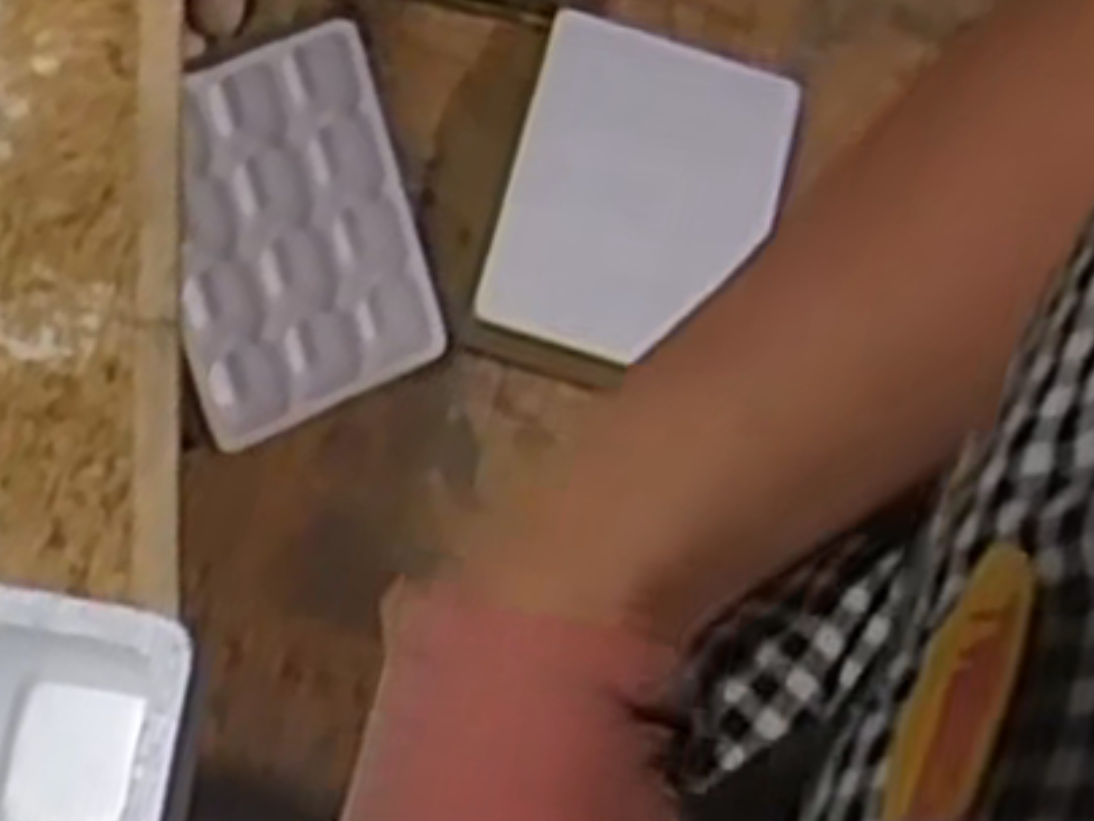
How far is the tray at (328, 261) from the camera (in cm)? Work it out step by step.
Edges: (230, 56), (337, 408)
Physical size ≈ 24.9 cm
Size in the image = √((337 − 230)² + (408 − 56)²) = 368 px
Focal length ≈ 2110 px
Depth = focal length × physical size / size in the image = 2110 × 24.9 / 368 = 142.8 cm
